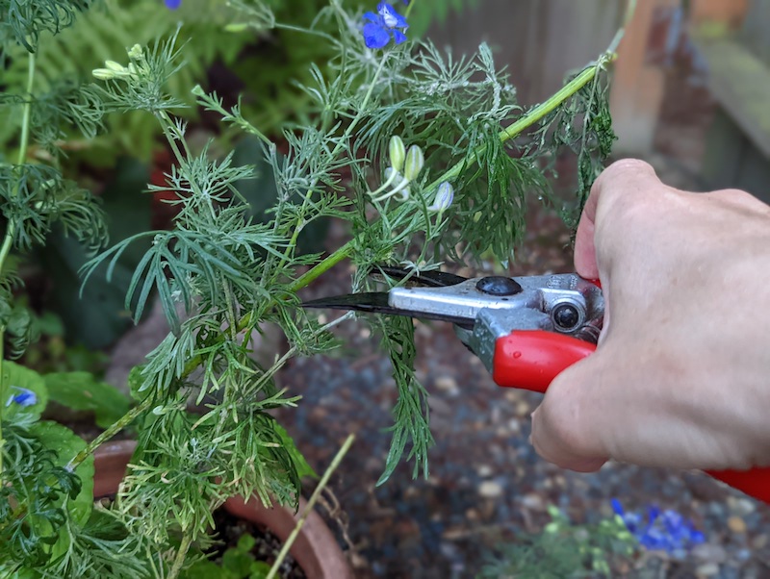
Where along the depth axis is the plant stalk located at (347, 246), counting from the camera? (in m)
0.371 m.
The silver metal body or pixel (618, 402), which one's closer?
Pixel (618, 402).
distance from camera to pixel (0, 174)? (in m)
0.417 m.
Pixel (721, 444) is how far from the camera? (in m)
0.326 m.
